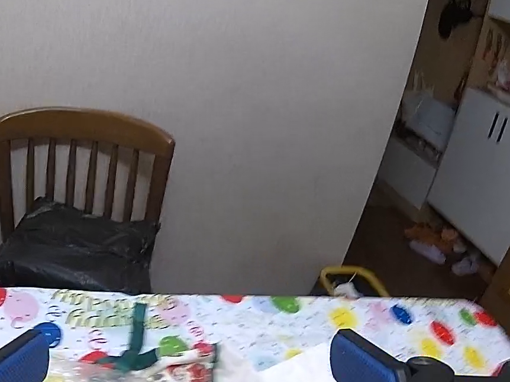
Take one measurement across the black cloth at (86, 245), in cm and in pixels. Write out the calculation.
Actual span ≈ 37.2 cm
Edge pixels: (4, 241), (153, 249)
Apparent span = √((153 - 4)² + (249 - 241)²) = 149 px
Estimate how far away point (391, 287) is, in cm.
202.7
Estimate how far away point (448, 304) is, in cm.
65.5
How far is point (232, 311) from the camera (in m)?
0.568
